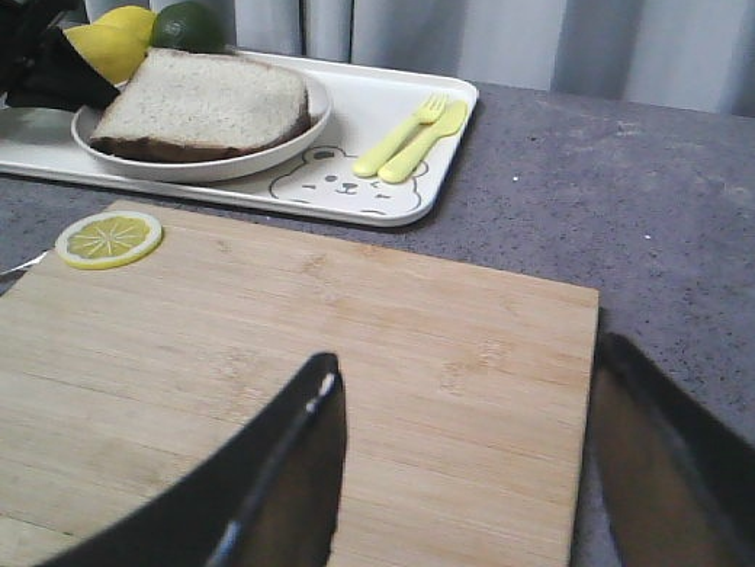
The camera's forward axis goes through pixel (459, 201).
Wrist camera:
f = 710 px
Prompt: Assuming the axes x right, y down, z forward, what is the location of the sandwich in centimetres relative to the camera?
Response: -19.8, -6.9, 53.0

